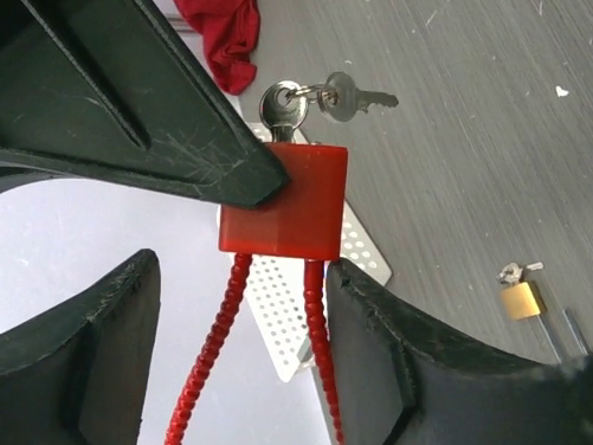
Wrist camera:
Input: The silver key near 283,109 is how far from the camera? Use cm. Leave out the unit.
Output: 14.6
Input: How far would I have to move to get from the silver key near 283,109 to the spot at pixel 385,407 in a straight line? Use cm. Leave out the unit.
Output: 8.8
Input: The spot at pixel 82,257 vs the spot at pixel 327,361: how much deeper into the scene is the first? Use cm. Leave out the unit.
Output: 58.0
Input: What's the range from the camera to the spot at pixel 355,411? Use cm. Leave out the unit.
Output: 10.8
Input: Q: distance between the spot at pixel 355,411 and the spot at pixel 327,361? Use cm. Leave out the unit.
Output: 3.1
Input: What's the depth to the spot at pixel 153,324? Use cm. Leave out the unit.
Output: 13.9
Input: is the spot at pixel 385,407 more distant from the lens than the spot at pixel 14,311
Answer yes or no.
Output: no
